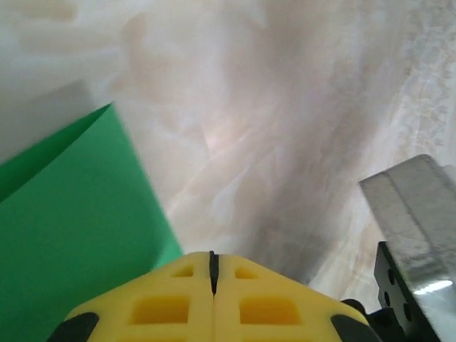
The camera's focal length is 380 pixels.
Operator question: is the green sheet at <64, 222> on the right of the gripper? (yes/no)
No

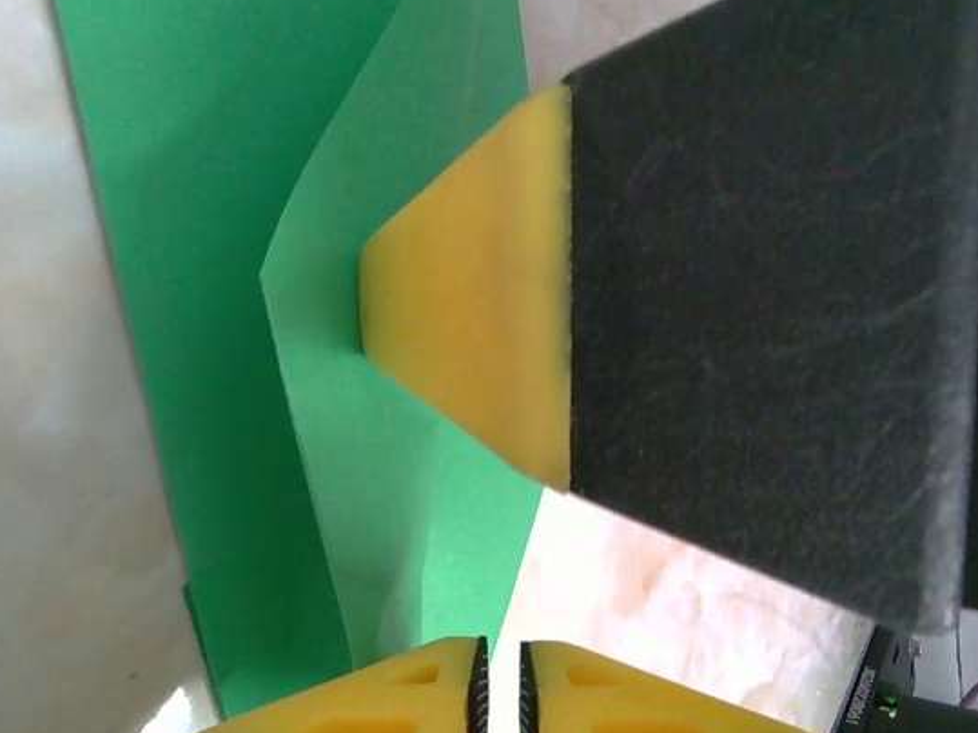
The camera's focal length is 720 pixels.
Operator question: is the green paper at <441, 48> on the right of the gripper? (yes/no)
No

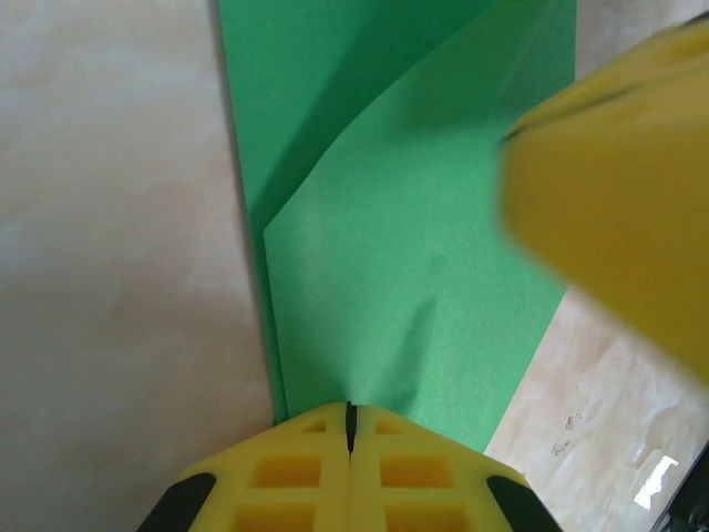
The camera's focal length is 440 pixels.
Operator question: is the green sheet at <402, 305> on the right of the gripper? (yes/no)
Yes

